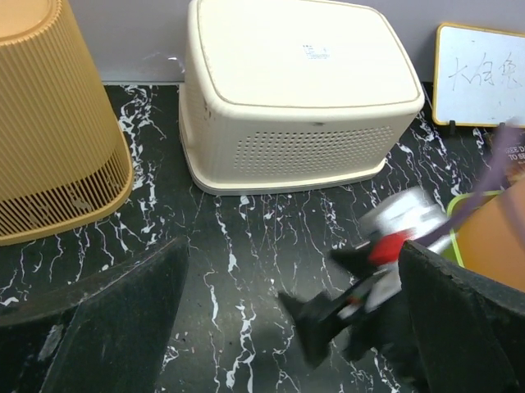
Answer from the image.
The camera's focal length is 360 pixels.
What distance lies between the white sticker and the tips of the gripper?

44.2 centimeters.

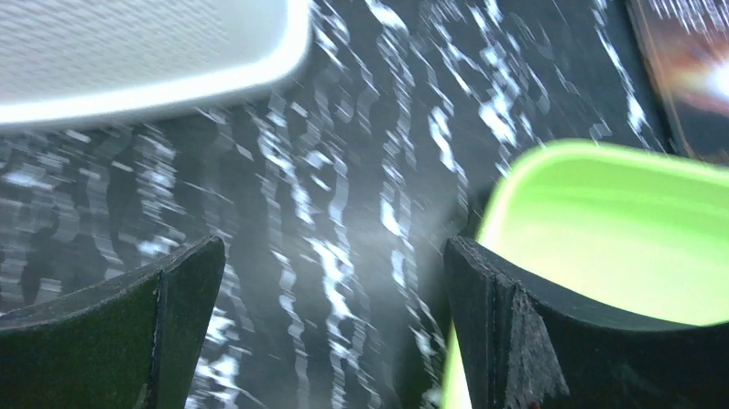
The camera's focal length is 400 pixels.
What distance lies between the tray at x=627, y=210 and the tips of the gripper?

29.3 centimeters.

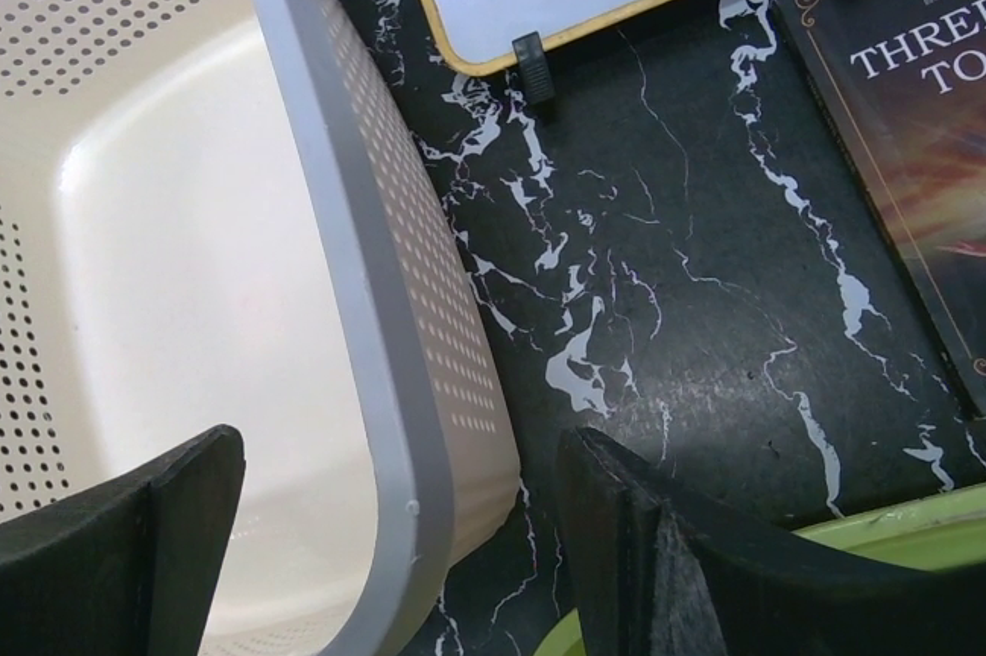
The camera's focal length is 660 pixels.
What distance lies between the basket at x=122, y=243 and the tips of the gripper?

34.2 centimeters.

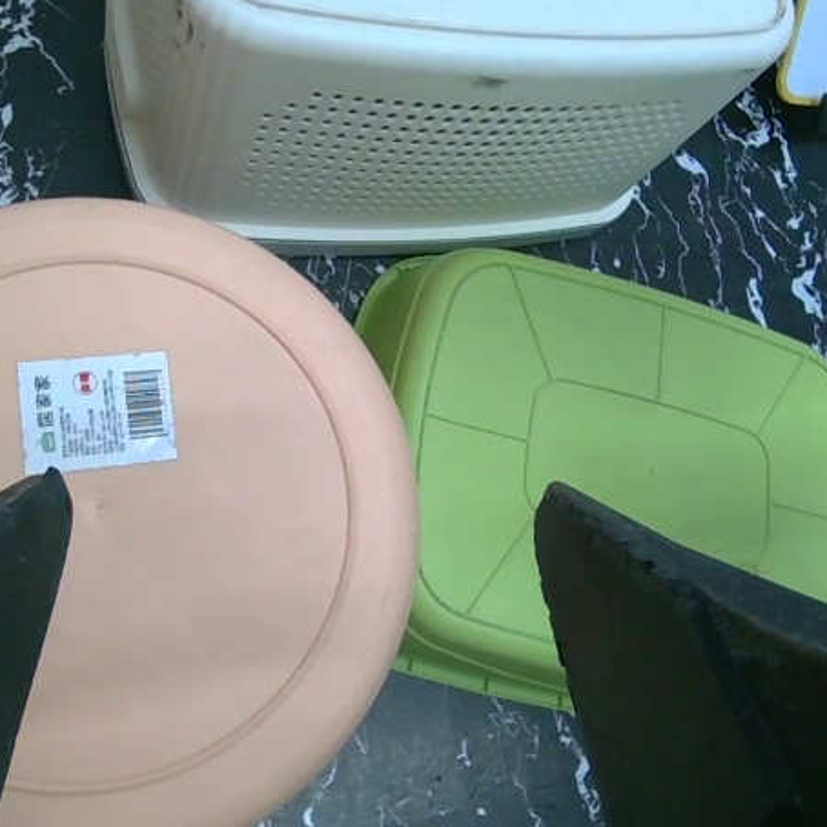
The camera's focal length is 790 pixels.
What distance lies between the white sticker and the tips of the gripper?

10.5 centimeters.

